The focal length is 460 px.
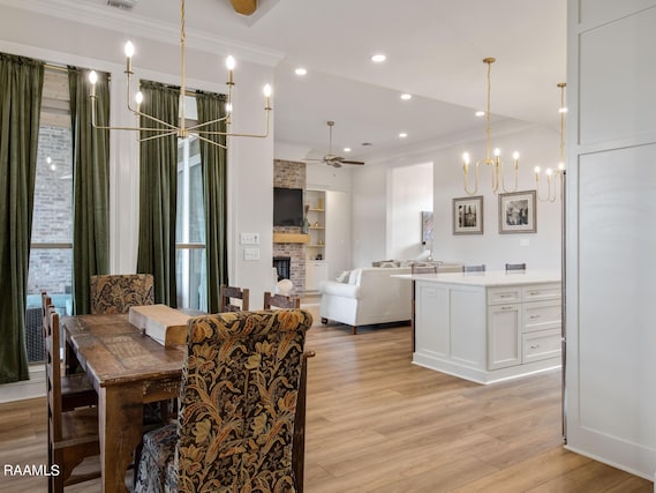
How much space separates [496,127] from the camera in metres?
8.01

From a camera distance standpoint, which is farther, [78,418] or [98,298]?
[98,298]

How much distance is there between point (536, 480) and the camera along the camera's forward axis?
2.35m

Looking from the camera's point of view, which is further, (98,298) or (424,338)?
(424,338)

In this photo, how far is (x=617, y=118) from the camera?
248 cm

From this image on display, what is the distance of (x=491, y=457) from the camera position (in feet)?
8.57

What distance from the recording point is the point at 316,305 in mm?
8976

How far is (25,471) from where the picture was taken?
242 cm

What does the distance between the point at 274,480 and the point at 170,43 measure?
3808 mm

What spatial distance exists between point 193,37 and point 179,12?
0.37 metres

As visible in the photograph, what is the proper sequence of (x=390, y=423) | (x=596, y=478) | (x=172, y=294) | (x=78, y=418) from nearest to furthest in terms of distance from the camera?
(x=78, y=418)
(x=596, y=478)
(x=390, y=423)
(x=172, y=294)

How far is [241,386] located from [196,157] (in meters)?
3.22

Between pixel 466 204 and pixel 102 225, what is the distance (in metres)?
6.62

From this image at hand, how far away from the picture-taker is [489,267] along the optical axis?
8183 mm

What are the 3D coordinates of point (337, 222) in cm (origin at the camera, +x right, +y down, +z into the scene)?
(23, -60, 1138)

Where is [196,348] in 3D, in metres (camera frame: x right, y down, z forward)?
(-0.38, 0.29, 1.32)

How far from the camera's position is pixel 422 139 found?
361 inches

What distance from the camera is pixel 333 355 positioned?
16.4 ft

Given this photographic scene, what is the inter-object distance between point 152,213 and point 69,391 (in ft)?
6.67

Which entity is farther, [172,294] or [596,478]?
[172,294]

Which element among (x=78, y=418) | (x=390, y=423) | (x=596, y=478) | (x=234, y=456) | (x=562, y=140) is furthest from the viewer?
(x=562, y=140)

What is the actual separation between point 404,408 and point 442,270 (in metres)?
3.35

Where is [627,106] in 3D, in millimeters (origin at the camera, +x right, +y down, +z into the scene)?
(1588, -739, 2434)
